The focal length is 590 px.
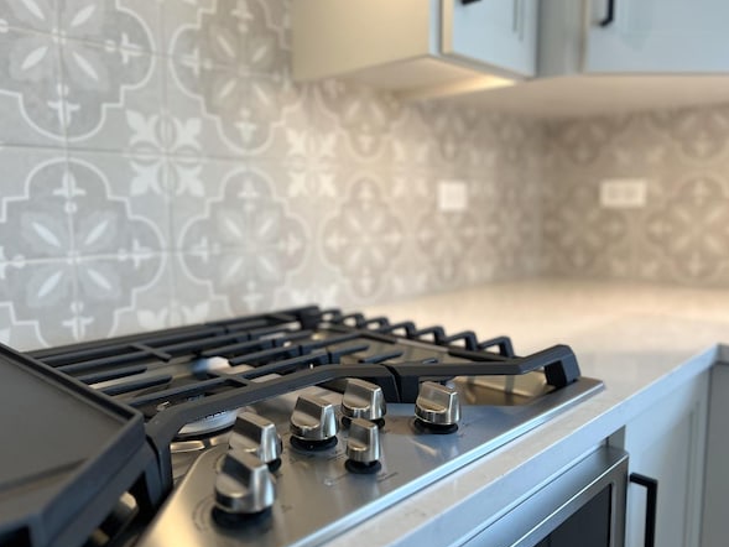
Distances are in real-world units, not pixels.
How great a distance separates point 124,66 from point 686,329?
1081mm

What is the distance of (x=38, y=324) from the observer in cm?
85

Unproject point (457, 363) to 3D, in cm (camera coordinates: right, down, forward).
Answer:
(11, 11, 72)

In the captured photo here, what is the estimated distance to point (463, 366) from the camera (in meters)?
0.68

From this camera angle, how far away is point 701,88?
137 cm

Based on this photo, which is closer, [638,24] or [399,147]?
[638,24]

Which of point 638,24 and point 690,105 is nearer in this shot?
point 638,24

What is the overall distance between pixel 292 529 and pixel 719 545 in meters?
0.99

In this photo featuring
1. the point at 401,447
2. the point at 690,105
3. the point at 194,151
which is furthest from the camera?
the point at 690,105

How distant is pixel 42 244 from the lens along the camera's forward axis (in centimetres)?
85

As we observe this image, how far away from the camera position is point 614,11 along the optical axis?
3.77 feet

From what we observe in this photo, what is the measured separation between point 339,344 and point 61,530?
55 cm

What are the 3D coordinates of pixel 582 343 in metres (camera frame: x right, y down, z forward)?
(0.37, 0.12, 1.01)

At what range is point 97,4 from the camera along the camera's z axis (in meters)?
0.87

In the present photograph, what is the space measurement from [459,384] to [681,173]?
4.06 ft

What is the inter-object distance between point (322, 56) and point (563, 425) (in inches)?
31.2

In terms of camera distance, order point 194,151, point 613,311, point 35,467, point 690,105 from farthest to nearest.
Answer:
point 690,105 > point 613,311 > point 194,151 > point 35,467

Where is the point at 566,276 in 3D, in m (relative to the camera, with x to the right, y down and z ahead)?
(0.65, 0.01, 1.91)

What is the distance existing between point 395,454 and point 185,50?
0.78 m

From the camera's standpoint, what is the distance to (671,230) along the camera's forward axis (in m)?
1.70

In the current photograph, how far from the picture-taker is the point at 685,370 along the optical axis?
892mm

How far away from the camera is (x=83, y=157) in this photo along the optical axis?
879 mm

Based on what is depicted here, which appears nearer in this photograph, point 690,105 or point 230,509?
point 230,509
